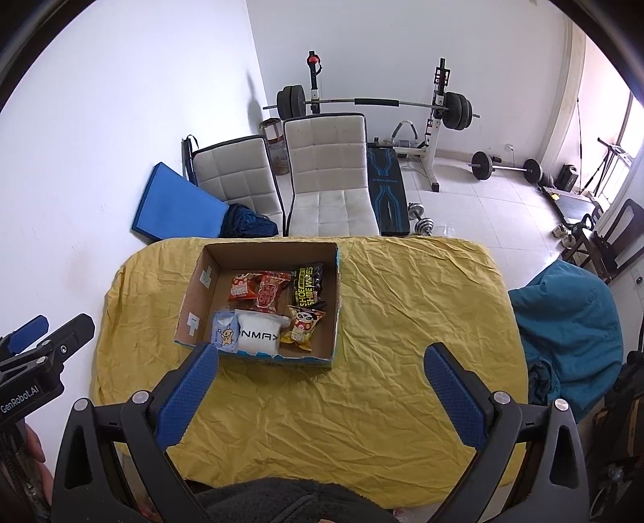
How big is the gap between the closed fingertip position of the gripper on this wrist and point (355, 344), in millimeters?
402

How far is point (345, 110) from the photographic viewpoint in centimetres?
172.4

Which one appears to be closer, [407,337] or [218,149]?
[407,337]

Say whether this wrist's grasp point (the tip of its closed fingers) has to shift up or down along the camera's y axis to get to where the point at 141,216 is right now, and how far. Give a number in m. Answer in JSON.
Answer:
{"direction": "up", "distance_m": 0.232}

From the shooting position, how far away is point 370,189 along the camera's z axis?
1.611 meters

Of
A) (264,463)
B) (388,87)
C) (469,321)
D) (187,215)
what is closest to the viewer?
(264,463)

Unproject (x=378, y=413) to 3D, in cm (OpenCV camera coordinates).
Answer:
(11.8, 27.5, 42.2)

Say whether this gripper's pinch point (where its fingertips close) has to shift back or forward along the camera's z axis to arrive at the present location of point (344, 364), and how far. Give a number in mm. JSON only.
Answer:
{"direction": "forward", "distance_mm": 356}

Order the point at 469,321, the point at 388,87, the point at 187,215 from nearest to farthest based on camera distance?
1. the point at 469,321
2. the point at 187,215
3. the point at 388,87

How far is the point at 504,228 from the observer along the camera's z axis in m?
1.528

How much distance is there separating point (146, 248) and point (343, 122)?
954 millimetres

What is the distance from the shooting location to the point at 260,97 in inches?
65.19

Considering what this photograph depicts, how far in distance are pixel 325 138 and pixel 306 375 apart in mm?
1001

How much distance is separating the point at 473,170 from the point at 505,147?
0.557 metres

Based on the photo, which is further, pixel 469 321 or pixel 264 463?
pixel 469 321

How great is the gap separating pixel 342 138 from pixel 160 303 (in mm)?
999

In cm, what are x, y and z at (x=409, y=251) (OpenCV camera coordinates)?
(23.5, -5.6, 61.5)

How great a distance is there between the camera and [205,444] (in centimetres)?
40.4

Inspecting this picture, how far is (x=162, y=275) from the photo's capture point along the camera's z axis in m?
0.652

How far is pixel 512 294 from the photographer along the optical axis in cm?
59.0

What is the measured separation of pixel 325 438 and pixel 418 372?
232 mm

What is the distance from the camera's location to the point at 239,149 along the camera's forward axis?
0.932 metres

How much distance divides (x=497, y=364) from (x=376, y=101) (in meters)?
1.762

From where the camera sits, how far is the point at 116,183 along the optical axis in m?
0.567

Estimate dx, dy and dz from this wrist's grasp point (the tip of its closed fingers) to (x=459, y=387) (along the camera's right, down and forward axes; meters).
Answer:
(0.053, 0.007, -0.053)

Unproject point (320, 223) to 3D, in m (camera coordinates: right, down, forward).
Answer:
(0.006, -0.225, 1.117)

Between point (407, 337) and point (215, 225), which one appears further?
point (215, 225)
